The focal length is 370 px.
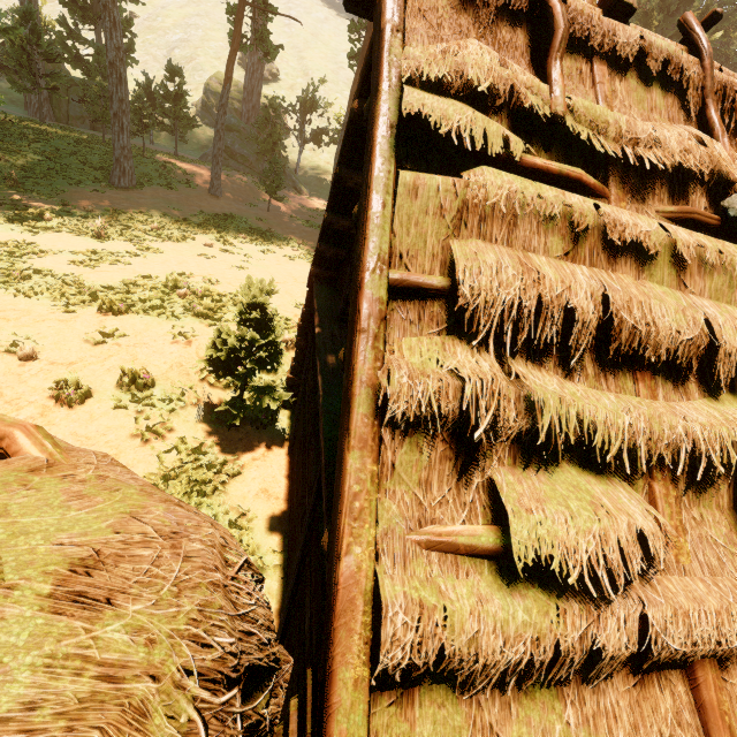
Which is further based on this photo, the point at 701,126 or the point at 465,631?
the point at 701,126

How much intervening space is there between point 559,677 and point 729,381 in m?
2.62

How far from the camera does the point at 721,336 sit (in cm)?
276

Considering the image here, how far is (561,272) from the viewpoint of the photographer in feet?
8.31

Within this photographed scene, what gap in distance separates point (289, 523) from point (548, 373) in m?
5.75

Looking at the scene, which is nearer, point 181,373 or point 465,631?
point 465,631

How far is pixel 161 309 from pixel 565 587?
11287 mm

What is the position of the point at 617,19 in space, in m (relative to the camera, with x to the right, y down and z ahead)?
(2.43, -3.41, 3.59)

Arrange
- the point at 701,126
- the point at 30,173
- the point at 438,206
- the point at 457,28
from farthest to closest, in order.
the point at 30,173 → the point at 701,126 → the point at 457,28 → the point at 438,206

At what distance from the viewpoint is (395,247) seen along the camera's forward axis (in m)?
2.48

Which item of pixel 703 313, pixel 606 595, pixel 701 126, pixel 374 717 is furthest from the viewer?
pixel 701 126

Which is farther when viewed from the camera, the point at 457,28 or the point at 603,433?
the point at 457,28

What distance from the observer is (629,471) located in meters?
2.29

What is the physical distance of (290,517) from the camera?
6.69 metres

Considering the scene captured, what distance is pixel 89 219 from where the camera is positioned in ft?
55.6

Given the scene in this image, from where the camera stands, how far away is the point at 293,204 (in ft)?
103

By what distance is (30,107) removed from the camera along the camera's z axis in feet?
98.4

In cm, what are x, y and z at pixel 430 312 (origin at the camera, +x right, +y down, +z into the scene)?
(40, -36, 241)

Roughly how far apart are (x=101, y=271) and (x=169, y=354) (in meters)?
6.00

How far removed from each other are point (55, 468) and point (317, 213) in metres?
33.2

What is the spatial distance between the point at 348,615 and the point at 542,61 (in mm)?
4587

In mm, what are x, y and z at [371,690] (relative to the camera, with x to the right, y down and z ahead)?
(13, 1474, 1688)

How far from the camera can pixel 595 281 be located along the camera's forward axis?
260 cm
